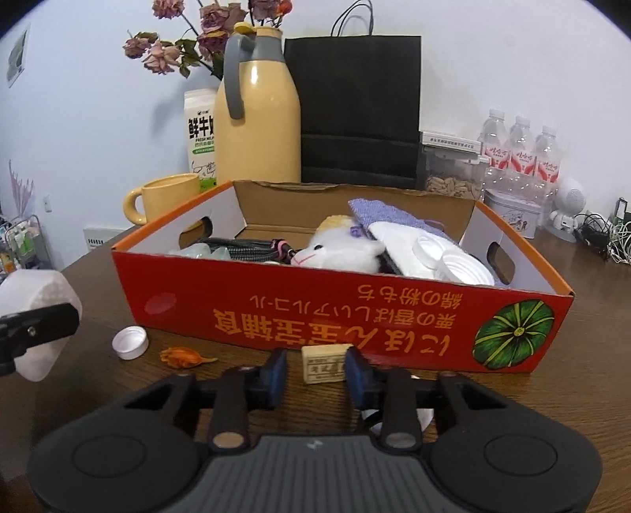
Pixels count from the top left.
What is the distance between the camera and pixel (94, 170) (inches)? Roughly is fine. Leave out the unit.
31
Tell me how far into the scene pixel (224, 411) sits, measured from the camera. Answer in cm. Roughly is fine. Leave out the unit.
7
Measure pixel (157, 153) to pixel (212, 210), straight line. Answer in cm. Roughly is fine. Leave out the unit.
59
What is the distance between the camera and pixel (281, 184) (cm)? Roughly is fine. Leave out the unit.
35
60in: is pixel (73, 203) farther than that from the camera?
no
